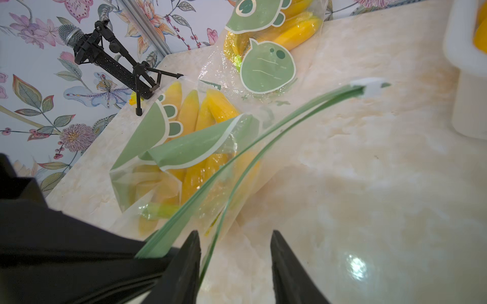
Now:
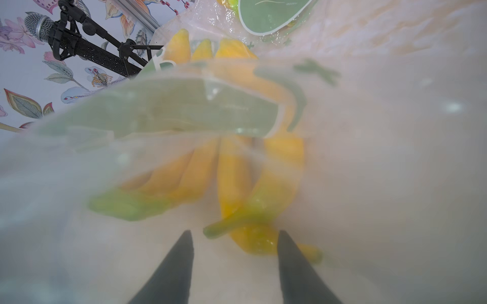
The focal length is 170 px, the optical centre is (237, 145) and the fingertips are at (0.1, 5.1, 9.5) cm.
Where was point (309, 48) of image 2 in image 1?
[285, 111]
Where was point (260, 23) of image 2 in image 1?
[254, 84]
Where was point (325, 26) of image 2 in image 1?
[297, 100]
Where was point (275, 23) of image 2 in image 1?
[265, 88]
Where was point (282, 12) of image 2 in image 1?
[270, 82]
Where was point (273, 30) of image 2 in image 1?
[262, 92]
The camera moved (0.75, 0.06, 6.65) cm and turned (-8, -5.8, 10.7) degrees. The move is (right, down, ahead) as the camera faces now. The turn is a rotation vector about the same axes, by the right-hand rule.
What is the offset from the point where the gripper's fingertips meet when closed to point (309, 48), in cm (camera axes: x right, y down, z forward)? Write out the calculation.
In image 1: (285, 111)
Lens distortion: small, but non-square pixels can throw off triangulation
Estimated depth ≈ 20.4 cm
Right of the camera ≈ 8.6 cm
Down from the camera ≈ -10.9 cm
Offset = (right, down, depth) - fingertips = (8.6, -10.9, 20.4) - (0.1, 5.1, 9.5) = (8.5, -16.0, 10.9) cm
If I closed now, would that point be between the fingertips? no
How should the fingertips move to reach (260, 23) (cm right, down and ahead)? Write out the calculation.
In image 1: (254, 84)
Lens distortion: small, but non-square pixels can throw off triangulation
Estimated depth ≈ 24.9 cm
Right of the camera ≈ 3.4 cm
Down from the camera ≈ -16.7 cm
Offset = (right, down, depth) - fingertips = (3.4, -16.7, 24.9) - (0.1, 5.1, 9.5) = (3.3, -21.8, 15.4) cm
If I closed now, would that point be between the fingertips? no
